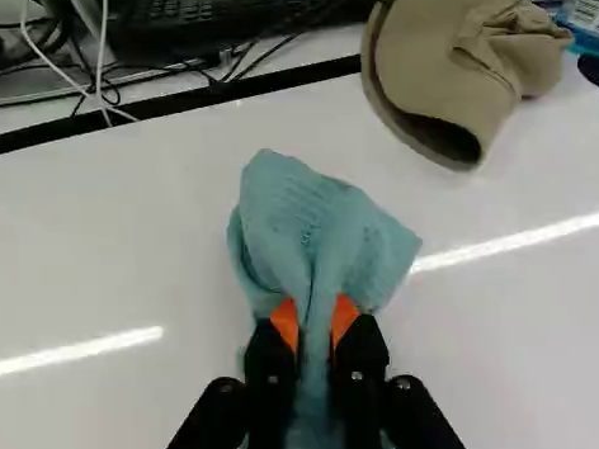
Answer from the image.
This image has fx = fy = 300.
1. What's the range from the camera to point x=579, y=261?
approx. 215 millimetres
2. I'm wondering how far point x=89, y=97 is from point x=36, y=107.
approx. 68 millimetres
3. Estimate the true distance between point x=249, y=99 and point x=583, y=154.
approx. 335 millimetres
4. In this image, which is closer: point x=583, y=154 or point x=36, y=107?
point x=583, y=154
